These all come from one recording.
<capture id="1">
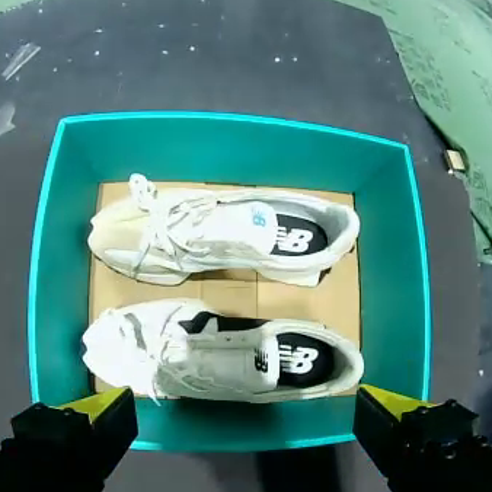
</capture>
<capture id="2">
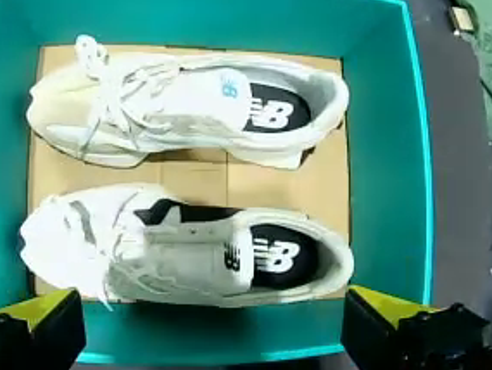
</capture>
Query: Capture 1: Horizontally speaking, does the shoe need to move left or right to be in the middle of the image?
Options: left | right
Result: right
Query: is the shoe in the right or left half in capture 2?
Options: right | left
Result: left
